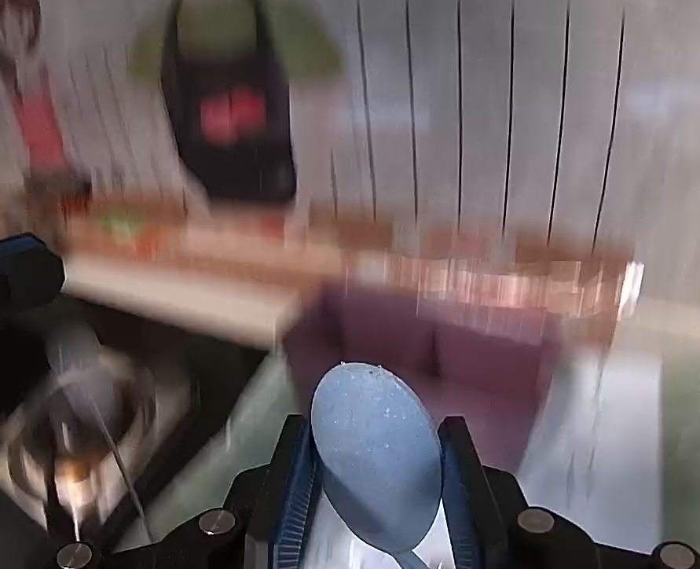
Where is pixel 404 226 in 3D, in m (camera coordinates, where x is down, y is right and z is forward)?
(-0.054, 0.050, 0.446)

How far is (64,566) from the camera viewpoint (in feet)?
0.200

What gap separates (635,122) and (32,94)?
0.740m

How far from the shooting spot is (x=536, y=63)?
0.310 m

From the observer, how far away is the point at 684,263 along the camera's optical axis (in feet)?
1.118

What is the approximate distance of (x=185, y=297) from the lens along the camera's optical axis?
0.577 meters

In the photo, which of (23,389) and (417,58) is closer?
(417,58)

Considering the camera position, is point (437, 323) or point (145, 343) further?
point (145, 343)

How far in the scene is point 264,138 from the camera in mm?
451

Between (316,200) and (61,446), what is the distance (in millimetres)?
339

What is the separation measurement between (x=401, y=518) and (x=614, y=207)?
1.109 feet

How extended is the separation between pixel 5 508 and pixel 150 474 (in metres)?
0.167

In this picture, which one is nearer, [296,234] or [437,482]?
[437,482]

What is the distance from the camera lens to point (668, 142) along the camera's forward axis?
29.5 cm

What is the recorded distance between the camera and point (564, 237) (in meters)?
0.382

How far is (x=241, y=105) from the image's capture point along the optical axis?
1.438 feet

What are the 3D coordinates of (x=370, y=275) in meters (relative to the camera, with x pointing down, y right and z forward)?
(-0.009, 0.020, 0.487)

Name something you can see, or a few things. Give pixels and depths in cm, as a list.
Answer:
- purple organizer box [441,352]: 35.6 cm
- light blue spoon [372,446]: 10.3 cm
- metal pot [87,408]: 39.3 cm
